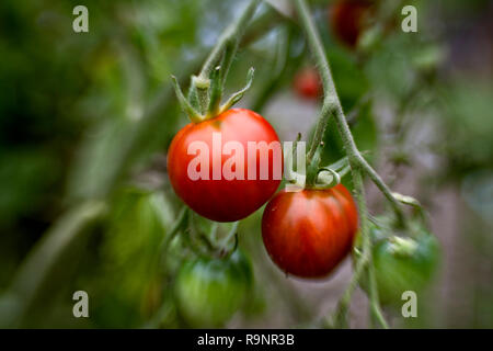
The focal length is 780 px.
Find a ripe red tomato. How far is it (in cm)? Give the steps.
Position in the image: (225, 189)
Edges: (187, 204), (267, 122)
Size in pixels = sqrt((267 - 187)^2 + (204 - 122)^2) = 115 px
True size: about 3.8 cm
Distance = focal length * true size / size in pixels = 780 * 3.8 / 115 = 25.8 cm
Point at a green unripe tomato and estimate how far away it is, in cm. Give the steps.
Position in the image: (213, 289)
Edges: (180, 313), (249, 261)
Size in pixels = sqrt((249 - 180)^2 + (313 - 261)^2) = 86 px
True size: about 3.4 cm
Distance = focal length * true size / size in pixels = 780 * 3.4 / 86 = 30.8 cm
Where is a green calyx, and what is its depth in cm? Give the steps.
Position in the image: (208, 94)
Edges: (180, 104), (252, 80)
Size in pixels = sqrt((252 - 180)^2 + (104 - 80)^2) = 76 px
True size: about 2.6 cm
Distance = focal length * true size / size in pixels = 780 * 2.6 / 76 = 26.7 cm
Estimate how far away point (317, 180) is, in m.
0.277
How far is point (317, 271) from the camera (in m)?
0.275
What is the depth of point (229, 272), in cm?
30.8
